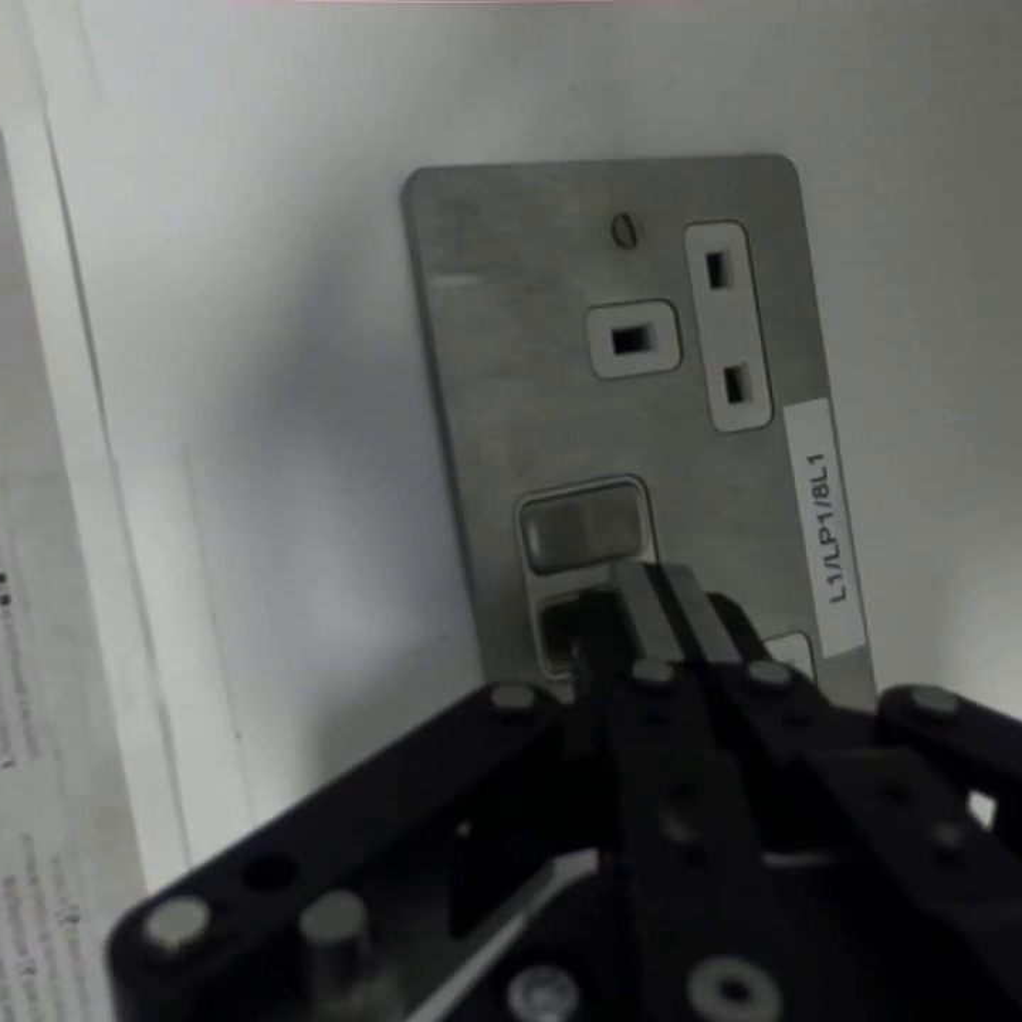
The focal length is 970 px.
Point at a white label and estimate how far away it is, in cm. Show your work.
Location: (808, 416)
Endpoints: (806, 402), (844, 652)
Apparent span = sqrt((844 - 806)^2 + (652 - 402)^2) = 253 px
True span: about 5.1 cm
Depth = focal length * true span / apparent span = 970 * 5.1 / 253 = 19.6 cm
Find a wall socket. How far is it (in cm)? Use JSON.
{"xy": [612, 274], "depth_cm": 17.8}
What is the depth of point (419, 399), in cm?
16.3
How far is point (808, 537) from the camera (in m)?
0.195
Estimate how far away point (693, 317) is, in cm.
18.5
